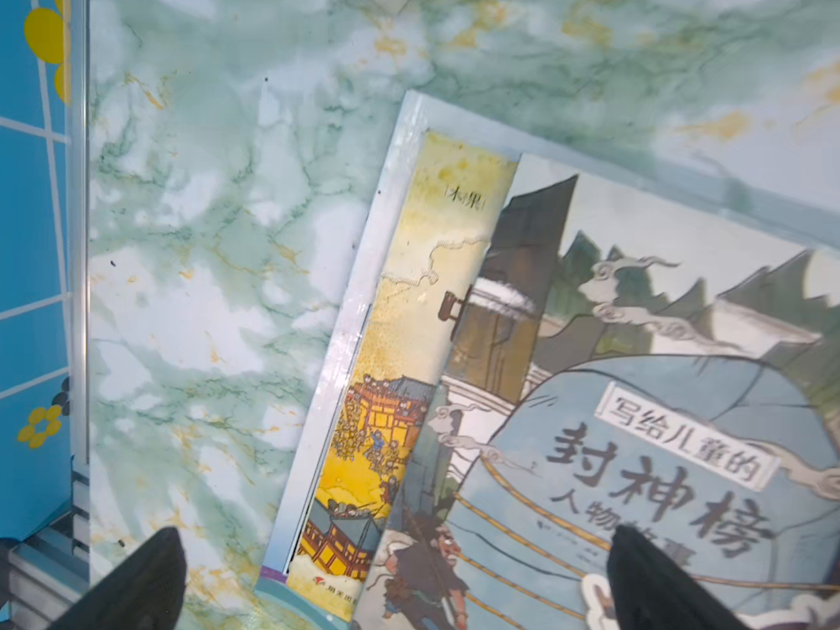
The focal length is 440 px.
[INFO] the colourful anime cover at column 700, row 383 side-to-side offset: right: 11.1cm
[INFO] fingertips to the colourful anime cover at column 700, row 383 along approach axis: 6.3cm
